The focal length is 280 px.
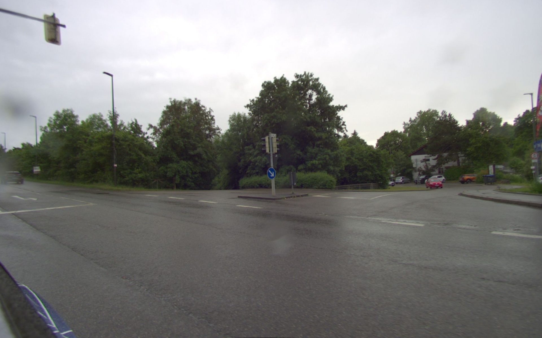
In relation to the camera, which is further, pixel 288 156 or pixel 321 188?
pixel 288 156

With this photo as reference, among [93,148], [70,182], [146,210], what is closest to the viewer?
[146,210]

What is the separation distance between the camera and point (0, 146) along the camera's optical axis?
259 ft

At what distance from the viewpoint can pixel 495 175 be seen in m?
40.4

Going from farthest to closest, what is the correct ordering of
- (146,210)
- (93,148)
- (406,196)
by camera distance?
(93,148), (406,196), (146,210)

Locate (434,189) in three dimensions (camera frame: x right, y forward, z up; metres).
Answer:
(24.74, 41.45, -3.16)

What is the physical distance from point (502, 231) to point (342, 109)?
29.0 m

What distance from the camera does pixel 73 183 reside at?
34.0 meters

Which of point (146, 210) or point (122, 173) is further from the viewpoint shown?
point (122, 173)

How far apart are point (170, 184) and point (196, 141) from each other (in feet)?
21.3

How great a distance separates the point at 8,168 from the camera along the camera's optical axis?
6485 centimetres

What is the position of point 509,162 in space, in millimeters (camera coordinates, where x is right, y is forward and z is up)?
(42976, 49904, 864)

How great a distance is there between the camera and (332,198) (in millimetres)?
15390

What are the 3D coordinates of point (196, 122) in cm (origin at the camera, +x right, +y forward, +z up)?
(-823, 3306, 518)

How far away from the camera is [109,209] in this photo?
449 inches

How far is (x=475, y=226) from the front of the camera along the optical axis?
24.3ft

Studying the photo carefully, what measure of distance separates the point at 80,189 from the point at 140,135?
7552mm

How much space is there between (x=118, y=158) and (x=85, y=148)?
7.61 metres

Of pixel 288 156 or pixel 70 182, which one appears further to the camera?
pixel 70 182

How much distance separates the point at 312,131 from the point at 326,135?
2.09 metres

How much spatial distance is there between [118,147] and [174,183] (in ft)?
20.7

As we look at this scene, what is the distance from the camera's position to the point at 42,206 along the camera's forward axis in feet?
43.3

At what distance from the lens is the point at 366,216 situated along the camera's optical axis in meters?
9.16
